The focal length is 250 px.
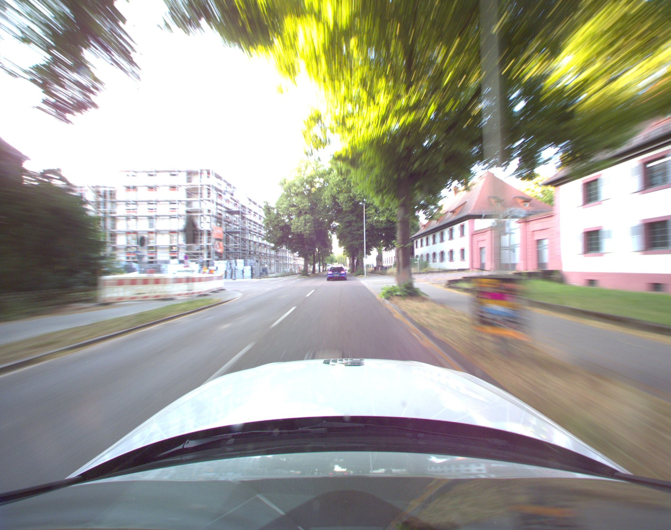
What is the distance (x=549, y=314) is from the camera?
6.67m

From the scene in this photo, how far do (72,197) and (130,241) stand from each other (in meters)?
27.7

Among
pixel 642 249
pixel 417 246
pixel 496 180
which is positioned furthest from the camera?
pixel 417 246

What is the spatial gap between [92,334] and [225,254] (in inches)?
1462

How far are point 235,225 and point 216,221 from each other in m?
6.26

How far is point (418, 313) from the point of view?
22.7 ft

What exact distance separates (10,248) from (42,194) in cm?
197

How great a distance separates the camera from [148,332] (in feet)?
19.7

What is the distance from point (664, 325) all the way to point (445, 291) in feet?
25.4

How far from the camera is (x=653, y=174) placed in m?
13.0

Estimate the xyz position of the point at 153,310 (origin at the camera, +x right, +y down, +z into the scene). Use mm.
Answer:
(-5954, 1493, 8026)

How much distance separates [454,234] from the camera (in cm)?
3349

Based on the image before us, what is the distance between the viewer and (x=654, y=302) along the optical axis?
25.6 feet

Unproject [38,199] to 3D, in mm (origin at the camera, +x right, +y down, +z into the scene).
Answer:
(-10053, -2119, 8368)

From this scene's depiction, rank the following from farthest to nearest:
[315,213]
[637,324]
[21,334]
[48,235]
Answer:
[315,213] > [48,235] > [21,334] > [637,324]

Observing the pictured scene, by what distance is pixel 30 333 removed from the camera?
572 centimetres

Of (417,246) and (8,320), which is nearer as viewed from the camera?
(8,320)

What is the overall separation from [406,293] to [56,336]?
31.1 feet

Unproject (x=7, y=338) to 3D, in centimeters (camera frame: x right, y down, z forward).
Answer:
(-694, 155, 523)

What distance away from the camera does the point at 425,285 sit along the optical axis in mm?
15676

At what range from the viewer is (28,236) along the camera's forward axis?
806cm

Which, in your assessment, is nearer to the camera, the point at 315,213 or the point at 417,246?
the point at 315,213

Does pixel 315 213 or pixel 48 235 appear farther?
pixel 315 213
